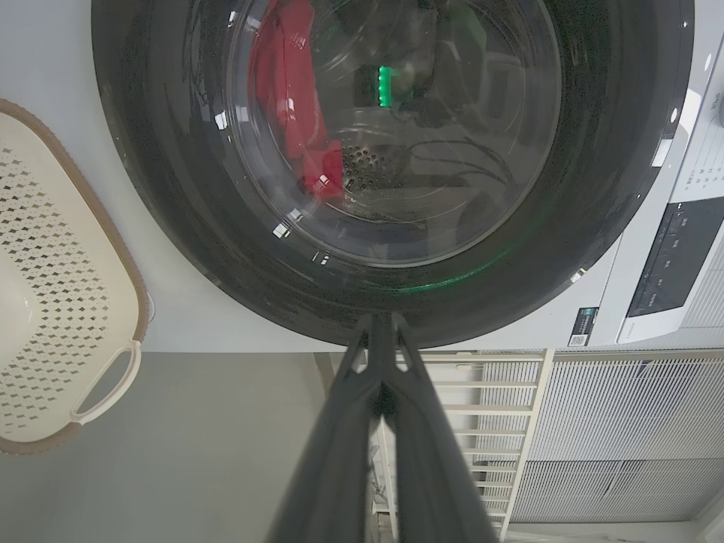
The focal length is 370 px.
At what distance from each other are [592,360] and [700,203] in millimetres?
1422

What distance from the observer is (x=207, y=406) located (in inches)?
34.20

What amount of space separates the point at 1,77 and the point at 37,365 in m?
0.318

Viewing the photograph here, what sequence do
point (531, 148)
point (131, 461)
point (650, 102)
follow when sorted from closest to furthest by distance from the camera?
1. point (650, 102)
2. point (531, 148)
3. point (131, 461)

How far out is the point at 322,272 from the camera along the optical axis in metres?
0.415

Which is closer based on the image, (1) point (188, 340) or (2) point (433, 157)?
(2) point (433, 157)

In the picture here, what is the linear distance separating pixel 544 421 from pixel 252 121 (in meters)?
1.965

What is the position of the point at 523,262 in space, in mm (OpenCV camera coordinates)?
(170, -9, 377)

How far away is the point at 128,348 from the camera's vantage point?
46.2 centimetres

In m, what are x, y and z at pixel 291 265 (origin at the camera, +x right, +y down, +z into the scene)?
(-0.076, -0.006, 0.409)

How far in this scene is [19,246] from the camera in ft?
1.496

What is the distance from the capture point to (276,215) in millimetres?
422

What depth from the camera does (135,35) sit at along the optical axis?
0.310 metres

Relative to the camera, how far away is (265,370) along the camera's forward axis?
1186 mm

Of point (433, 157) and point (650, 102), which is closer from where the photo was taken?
point (650, 102)

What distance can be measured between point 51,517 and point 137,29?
2.013 feet

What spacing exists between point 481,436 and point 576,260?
1.744 metres

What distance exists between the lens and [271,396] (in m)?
1.214

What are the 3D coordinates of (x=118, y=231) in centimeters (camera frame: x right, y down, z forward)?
(-29.7, -4.8, 46.3)

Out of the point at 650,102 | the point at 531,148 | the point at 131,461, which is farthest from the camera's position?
the point at 131,461

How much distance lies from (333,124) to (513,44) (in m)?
0.216

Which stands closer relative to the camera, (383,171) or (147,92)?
(147,92)

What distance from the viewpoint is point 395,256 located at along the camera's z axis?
0.435 m
